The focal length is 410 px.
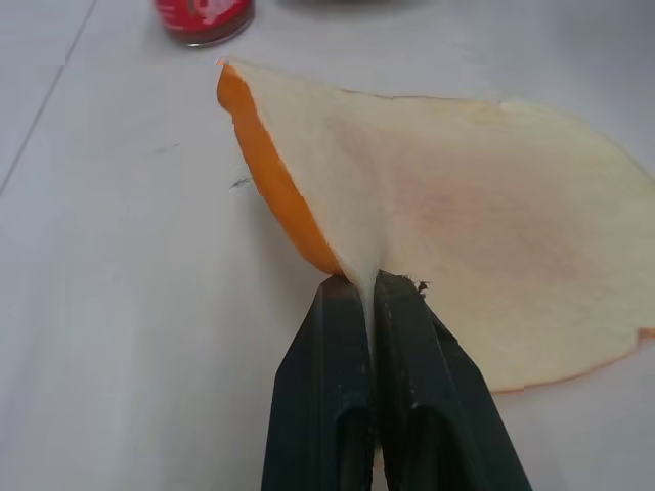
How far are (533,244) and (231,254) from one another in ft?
0.35

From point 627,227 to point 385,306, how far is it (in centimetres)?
10.0

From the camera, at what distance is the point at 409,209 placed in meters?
0.13

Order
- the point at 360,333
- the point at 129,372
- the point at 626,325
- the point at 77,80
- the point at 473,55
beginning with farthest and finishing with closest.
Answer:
the point at 77,80 > the point at 473,55 > the point at 129,372 > the point at 626,325 > the point at 360,333

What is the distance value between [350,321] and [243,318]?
82 mm

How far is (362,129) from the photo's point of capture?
148 mm

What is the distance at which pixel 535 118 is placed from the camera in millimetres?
159

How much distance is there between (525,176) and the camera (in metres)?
0.14

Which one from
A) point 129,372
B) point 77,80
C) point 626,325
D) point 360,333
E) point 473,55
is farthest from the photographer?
point 77,80

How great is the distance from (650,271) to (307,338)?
108mm

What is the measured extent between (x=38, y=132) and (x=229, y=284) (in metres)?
0.17

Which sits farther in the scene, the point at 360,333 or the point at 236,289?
the point at 236,289

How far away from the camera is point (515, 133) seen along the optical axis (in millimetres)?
153

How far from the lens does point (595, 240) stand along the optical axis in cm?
12.4

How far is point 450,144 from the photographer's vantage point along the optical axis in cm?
15.0

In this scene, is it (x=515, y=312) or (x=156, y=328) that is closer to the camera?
(x=515, y=312)

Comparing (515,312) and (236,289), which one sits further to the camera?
(236,289)

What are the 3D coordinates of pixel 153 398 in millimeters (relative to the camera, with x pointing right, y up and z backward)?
(-58, -50, -135)

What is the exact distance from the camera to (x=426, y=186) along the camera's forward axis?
5.48 inches

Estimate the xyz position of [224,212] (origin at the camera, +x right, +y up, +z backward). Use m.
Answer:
(-0.043, 0.016, -0.170)

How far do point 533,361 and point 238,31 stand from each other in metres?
0.24

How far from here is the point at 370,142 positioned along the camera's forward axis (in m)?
0.15

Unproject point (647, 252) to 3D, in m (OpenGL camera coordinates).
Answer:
(0.097, -0.001, -0.120)
